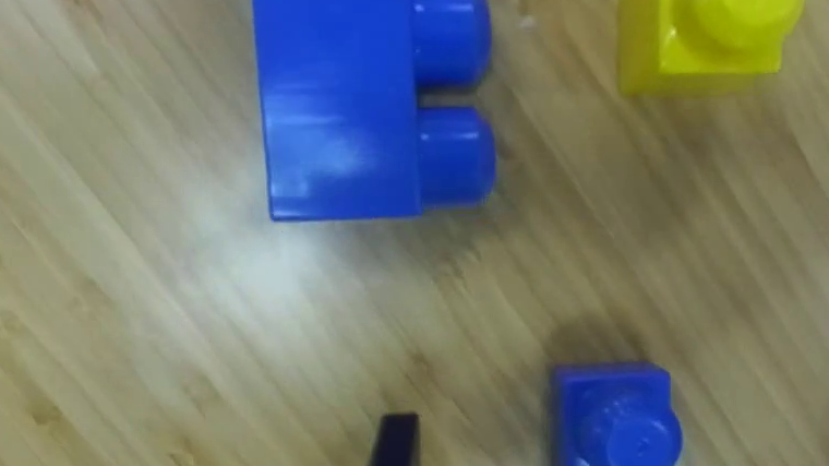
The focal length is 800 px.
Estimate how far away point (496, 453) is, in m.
0.242
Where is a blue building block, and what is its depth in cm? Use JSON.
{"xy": [373, 32], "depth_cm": 19.4}
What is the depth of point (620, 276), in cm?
23.8
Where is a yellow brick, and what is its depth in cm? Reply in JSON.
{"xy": [707, 2], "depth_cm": 17.8}
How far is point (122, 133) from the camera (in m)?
0.217
